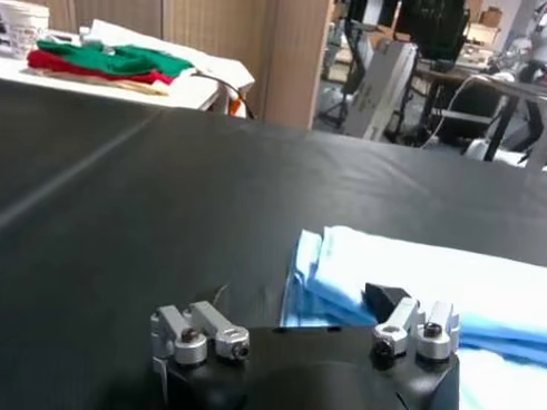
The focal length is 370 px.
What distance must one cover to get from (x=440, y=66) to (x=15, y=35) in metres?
2.214

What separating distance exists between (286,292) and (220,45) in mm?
1652

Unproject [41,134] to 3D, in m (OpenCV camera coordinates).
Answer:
(-0.257, -0.078, 0.412)

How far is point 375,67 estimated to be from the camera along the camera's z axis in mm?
2643

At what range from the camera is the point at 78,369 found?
0.180 meters

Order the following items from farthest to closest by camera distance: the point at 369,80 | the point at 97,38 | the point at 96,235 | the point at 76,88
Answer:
the point at 369,80, the point at 97,38, the point at 76,88, the point at 96,235

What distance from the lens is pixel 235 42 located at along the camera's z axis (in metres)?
1.698

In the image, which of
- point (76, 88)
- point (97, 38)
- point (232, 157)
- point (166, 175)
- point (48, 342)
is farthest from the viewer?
point (97, 38)

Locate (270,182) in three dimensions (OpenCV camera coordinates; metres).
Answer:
(-0.003, -0.024, 0.384)

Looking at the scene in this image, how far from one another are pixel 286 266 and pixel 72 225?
6.41 inches

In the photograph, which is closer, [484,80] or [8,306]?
[8,306]

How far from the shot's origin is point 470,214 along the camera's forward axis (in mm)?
384

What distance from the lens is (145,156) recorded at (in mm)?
397

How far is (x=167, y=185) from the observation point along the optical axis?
0.350 m

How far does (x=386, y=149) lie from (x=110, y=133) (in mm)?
365

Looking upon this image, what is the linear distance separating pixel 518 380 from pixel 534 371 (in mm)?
15

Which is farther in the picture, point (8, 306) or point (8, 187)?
point (8, 187)

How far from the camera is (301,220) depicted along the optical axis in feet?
1.076

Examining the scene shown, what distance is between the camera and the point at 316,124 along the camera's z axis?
348.8 cm

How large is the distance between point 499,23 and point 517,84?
5437 mm

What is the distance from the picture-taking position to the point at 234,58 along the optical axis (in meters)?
1.732

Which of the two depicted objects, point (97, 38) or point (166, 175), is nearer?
point (166, 175)

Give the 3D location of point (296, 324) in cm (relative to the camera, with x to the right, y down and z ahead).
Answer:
(1.6, 7.9, 24.0)
